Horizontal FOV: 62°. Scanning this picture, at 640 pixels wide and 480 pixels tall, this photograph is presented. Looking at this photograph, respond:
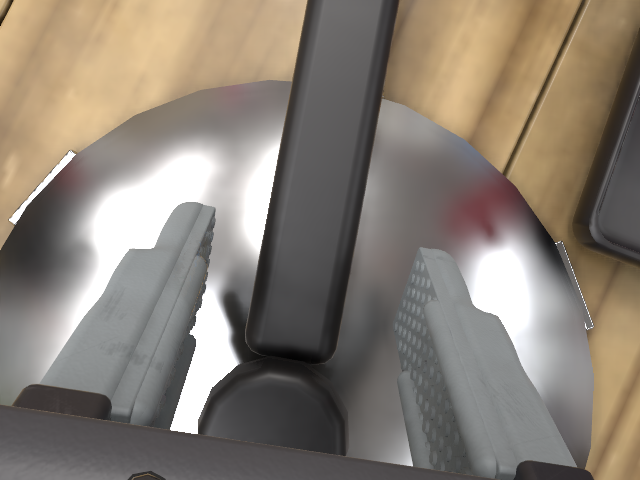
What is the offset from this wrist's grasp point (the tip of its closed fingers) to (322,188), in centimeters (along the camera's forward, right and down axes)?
(0.3, 0.4, -2.3)

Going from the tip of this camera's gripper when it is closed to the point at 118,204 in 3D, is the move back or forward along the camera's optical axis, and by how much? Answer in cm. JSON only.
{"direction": "forward", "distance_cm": 3.5}

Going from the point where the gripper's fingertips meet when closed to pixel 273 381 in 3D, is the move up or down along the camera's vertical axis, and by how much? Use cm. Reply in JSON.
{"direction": "down", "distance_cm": 3.0}

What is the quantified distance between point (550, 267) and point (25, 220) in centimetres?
19.8

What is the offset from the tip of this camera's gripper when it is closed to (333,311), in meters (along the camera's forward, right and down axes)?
(0.002, 0.007, 0.012)

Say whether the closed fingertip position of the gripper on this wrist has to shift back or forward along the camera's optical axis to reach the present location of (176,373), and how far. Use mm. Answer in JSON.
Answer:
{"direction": "back", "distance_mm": 36}

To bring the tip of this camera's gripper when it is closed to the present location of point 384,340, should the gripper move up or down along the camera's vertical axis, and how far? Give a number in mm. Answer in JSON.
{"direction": "down", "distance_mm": 25}

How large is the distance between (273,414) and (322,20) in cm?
11.3

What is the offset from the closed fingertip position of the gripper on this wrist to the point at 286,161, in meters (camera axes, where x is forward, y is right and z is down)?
(0.004, -0.007, -0.031)

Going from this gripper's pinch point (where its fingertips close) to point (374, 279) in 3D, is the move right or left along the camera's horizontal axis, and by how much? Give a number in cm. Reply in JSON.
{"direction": "right", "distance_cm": 2.1}

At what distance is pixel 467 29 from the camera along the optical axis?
212 millimetres

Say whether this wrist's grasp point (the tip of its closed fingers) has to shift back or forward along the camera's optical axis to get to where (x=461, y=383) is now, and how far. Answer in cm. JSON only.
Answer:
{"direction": "back", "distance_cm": 5.2}

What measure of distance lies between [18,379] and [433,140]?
0.171 m

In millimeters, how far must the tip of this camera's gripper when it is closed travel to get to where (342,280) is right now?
11

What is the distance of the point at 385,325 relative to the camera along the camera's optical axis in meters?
0.178

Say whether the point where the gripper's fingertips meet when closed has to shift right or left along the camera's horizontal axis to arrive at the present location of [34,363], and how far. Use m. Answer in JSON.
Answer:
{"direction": "left", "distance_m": 0.095}

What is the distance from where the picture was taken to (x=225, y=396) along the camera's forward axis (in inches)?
5.65

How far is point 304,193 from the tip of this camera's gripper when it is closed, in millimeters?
22

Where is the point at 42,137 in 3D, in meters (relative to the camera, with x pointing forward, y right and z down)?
(0.207, -0.107, -0.040)

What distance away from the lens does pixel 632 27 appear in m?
0.214
